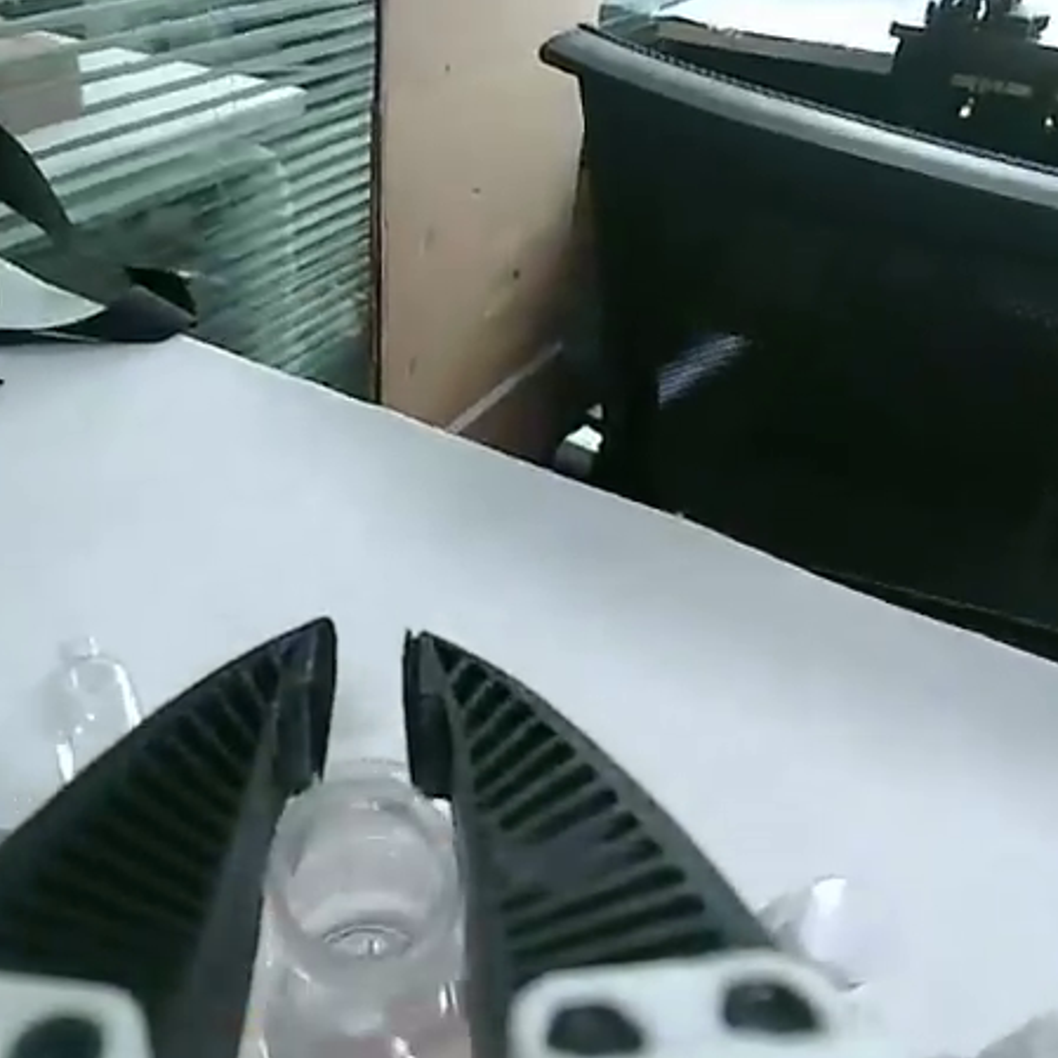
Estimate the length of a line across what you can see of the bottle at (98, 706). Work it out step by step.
Real size ≈ 3.5 cm
Opposite edges: (53, 711), (138, 703)
Apparent size = sqrt((138 - 53)^2 + (711 - 703)^2) = 85 px
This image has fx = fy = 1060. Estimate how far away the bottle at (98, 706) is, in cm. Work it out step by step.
Depth = focal length * real size / apparent size = 1060 * 3.5 / 85 = 43.6 cm
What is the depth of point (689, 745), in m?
0.448
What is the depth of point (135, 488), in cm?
60.3
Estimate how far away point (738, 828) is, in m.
0.412
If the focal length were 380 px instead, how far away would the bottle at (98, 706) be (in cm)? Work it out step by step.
Depth = focal length * real size / apparent size = 380 * 3.5 / 85 = 15.6 cm
